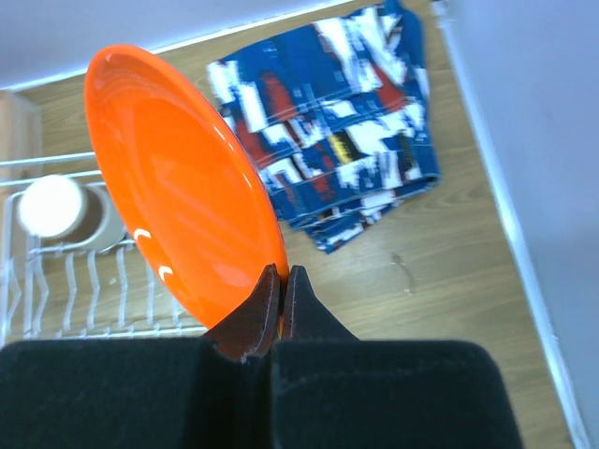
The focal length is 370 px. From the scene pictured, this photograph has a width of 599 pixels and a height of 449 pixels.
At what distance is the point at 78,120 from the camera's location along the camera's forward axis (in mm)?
501

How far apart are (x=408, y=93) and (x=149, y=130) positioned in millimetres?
326

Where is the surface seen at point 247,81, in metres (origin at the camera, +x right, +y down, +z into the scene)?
(-0.065, -0.172, 0.434)

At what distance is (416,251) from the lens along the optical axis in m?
0.43

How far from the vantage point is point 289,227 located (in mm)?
450

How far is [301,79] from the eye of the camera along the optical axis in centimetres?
43.3

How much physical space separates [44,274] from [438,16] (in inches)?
24.26

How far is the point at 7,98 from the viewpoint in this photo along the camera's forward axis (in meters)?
0.46

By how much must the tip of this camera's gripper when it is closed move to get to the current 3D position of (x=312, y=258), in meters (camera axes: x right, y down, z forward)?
(0.018, 0.019, 0.293)

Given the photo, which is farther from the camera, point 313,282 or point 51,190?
point 313,282

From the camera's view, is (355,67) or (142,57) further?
(355,67)

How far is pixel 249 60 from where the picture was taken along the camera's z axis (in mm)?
443

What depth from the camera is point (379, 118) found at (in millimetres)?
415

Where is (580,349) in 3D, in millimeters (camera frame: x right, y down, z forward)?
(299, 132, 389)

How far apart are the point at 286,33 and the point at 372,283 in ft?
1.06

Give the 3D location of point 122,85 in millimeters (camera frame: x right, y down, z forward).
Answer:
(-85, -67, 172)

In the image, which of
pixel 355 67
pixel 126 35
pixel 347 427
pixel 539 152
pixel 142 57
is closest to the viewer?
pixel 347 427

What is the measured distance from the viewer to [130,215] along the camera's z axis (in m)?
0.21

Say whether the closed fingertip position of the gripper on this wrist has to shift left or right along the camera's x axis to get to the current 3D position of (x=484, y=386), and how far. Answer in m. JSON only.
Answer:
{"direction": "right", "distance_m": 0.022}

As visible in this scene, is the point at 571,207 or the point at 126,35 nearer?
the point at 571,207

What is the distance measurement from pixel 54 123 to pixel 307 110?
357mm

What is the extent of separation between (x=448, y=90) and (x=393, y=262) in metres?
0.23

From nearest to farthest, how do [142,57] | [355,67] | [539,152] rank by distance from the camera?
[142,57] → [539,152] → [355,67]

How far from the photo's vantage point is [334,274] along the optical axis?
0.44 metres

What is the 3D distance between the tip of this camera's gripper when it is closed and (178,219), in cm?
8.9

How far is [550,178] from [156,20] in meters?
0.50

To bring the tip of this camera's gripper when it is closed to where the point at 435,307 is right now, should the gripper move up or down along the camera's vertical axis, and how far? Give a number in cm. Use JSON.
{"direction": "down", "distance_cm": 7.3}
